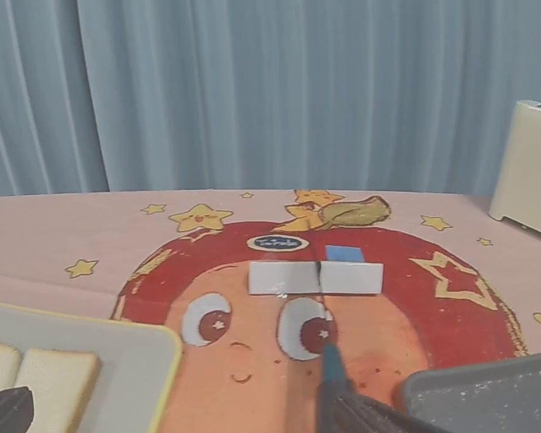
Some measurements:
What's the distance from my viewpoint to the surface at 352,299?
about 28.0 cm

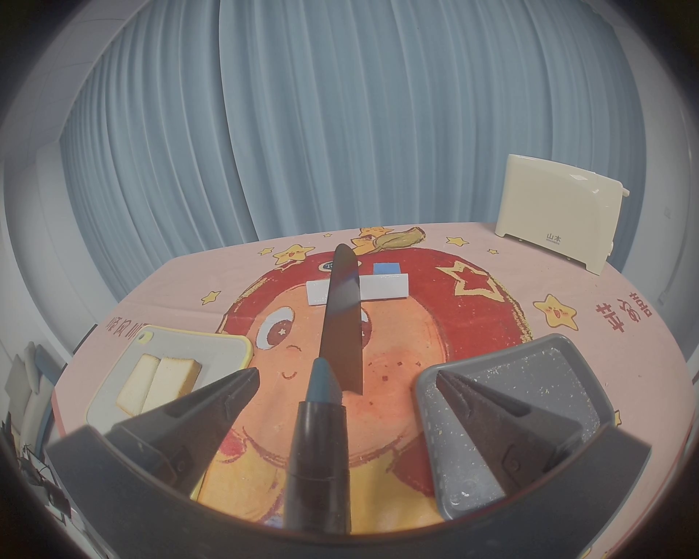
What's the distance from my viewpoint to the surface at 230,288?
about 28.3 cm

